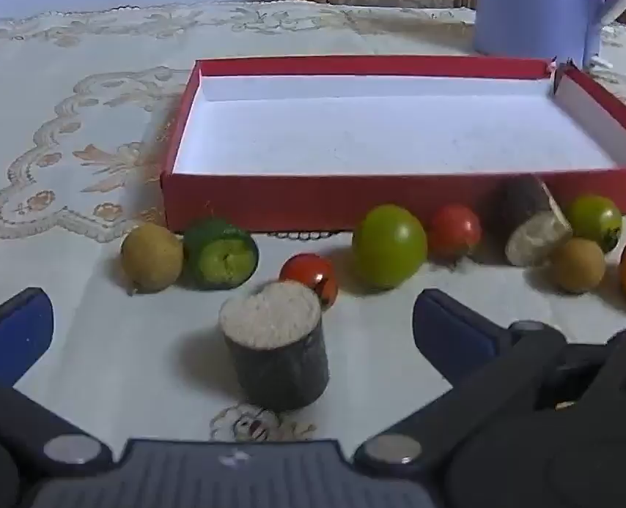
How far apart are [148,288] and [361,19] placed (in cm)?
55.7

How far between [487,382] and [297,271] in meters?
0.141

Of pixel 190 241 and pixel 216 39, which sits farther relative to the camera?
pixel 216 39

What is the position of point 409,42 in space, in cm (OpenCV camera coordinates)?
(11.4, -23.3, 57.8)

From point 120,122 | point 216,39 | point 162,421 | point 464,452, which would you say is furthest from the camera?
point 216,39

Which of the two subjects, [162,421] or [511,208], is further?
[511,208]

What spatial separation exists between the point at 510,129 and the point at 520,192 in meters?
0.154

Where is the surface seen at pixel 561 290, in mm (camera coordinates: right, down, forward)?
(119, 21, 243)

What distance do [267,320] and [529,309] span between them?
124 millimetres

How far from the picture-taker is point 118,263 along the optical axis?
9.80 inches

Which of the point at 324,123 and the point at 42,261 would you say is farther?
the point at 324,123

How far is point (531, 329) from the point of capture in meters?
0.102

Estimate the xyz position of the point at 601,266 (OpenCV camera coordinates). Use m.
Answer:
(0.136, 0.011, 0.232)

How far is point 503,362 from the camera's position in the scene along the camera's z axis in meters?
0.089

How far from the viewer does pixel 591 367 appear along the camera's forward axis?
90 mm

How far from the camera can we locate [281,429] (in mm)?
184

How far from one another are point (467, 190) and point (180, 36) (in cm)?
43.2

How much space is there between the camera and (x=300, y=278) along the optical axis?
217 mm

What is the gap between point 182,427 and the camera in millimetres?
180

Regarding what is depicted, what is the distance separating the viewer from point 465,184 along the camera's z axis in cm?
26.2

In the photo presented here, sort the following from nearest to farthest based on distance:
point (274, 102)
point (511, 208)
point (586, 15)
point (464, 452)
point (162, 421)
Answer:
point (464, 452)
point (162, 421)
point (511, 208)
point (274, 102)
point (586, 15)

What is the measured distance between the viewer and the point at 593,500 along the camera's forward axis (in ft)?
0.177

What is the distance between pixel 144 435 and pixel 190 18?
0.615 meters
